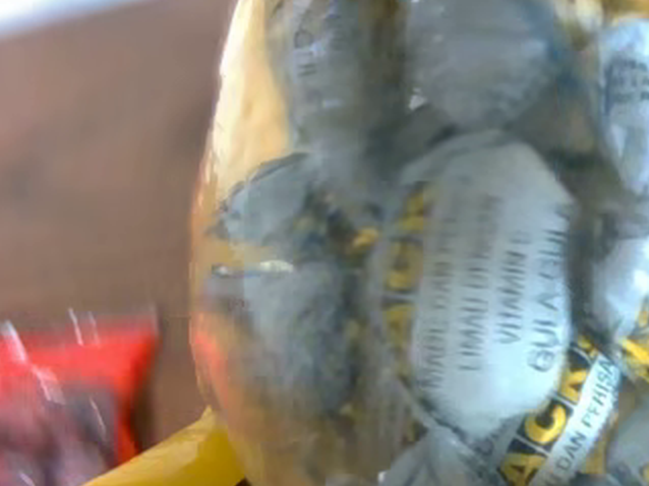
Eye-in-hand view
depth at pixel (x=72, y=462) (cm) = 22.8
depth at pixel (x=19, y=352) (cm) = 25.4
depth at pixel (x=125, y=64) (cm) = 34.1
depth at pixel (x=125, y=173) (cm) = 31.5
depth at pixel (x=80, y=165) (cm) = 32.0
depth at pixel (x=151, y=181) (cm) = 31.1
